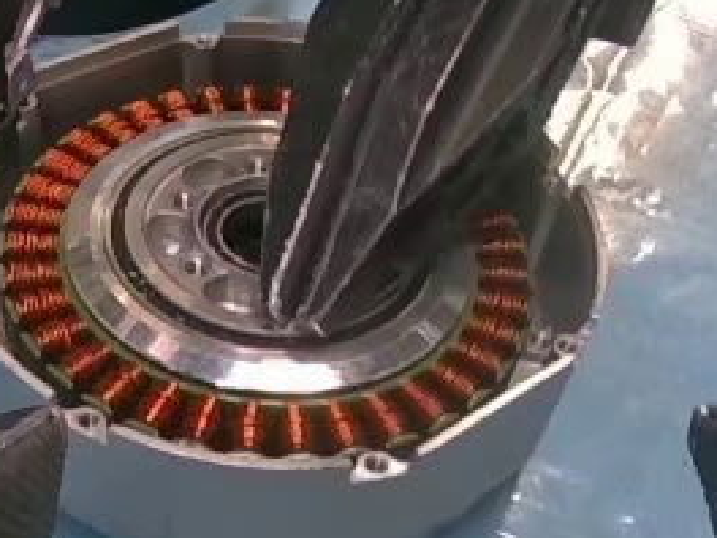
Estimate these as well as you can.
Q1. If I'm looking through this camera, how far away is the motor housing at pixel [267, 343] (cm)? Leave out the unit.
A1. 13.7

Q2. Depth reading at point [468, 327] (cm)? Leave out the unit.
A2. 14.3

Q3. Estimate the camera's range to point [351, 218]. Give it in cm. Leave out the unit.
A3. 13.7

